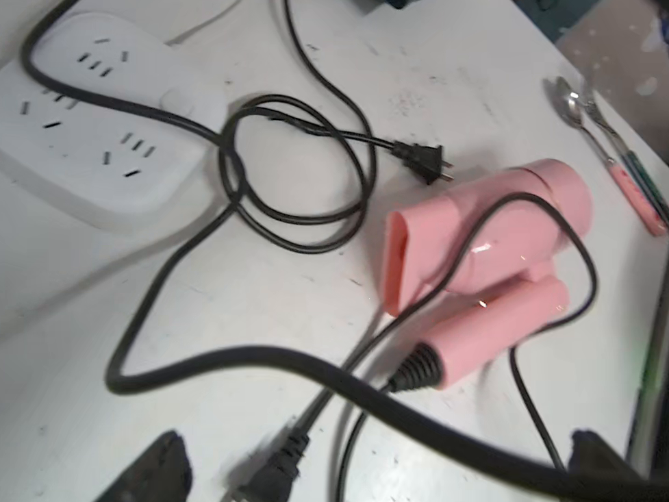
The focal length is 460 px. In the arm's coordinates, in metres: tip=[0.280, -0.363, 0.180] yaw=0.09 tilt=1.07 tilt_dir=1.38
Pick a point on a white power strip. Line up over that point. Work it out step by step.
White power strip: at (105, 161)
Where the gripper would land: (225, 470)
Error right in the picture ≈ -0.082 m
Error up in the picture ≈ 0.124 m
Picture right, in the arm's axes = (cos(yaw), sin(yaw)) = (cos(0.09), sin(0.09)) = (0.996, 0.090)
Picture up, in the arm's axes = (-sin(yaw), cos(yaw)) = (-0.090, 0.996)
Move = error right × picture right + error up × picture up = -0.082 × (0.996, 0.090) + 0.124 × (-0.090, 0.996) = (-0.093, 0.116) m
New position = tip + move = (0.280, -0.363) + (-0.093, 0.116) = (0.187, -0.247) m
Distance to move = √((-0.093)² + 0.116²) = 0.149 m
Already lined up (within 0.02 m)? 0.149 ≥ 0.02, so no
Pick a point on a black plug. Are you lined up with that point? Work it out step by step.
Black plug: at (420, 158)
Where the gripper would land: (225, 470)
Error right in the picture ≈ 0.111 m
Error up in the picture ≈ 0.190 m
Picture right, in the arm's axes = (cos(yaw), sin(yaw)) = (cos(0.09), sin(0.09)) = (0.996, 0.090)
Picture up, in the arm's axes = (-sin(yaw), cos(yaw)) = (-0.090, 0.996)
Move = error right × picture right + error up × picture up = 0.111 × (0.996, 0.090) + 0.190 × (-0.090, 0.996) = (0.093, 0.199) m
New position = tip + move = (0.280, -0.363) + (0.093, 0.199) = (0.373, -0.164) m
Distance to move = √(0.093² + 0.199²) = 0.220 m
Lined up (within 0.02 m)? 0.220 ≥ 0.02, so no
